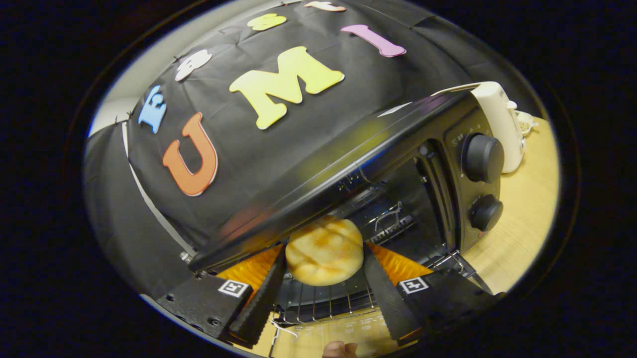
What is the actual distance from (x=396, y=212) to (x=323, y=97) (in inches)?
16.40

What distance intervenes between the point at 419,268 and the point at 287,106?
52.4 centimetres

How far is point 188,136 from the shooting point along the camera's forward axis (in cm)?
45.8

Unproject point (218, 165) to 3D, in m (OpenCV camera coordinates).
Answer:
(-0.354, -0.078, 0.472)

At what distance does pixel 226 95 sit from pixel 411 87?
67.0 cm

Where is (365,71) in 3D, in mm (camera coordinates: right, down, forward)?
(143, -431, 397)

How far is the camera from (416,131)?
6.3 cm

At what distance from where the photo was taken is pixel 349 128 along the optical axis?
1.423 ft

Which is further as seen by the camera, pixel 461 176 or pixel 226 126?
pixel 226 126

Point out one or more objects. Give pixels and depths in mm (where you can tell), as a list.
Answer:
- open toaster oven (398, 149): 65 mm
- wooden table (522, 214)
- round toasted bun (324, 251): 114 mm
- wire rack (328, 301)

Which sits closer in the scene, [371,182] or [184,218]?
[371,182]

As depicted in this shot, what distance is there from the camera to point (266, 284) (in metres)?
0.075

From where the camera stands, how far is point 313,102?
1.412 feet

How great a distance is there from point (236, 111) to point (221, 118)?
0.069 meters

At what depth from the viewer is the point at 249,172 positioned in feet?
1.543

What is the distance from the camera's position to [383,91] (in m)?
0.407

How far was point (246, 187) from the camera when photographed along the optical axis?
18.78 inches

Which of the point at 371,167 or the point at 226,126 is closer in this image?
the point at 371,167
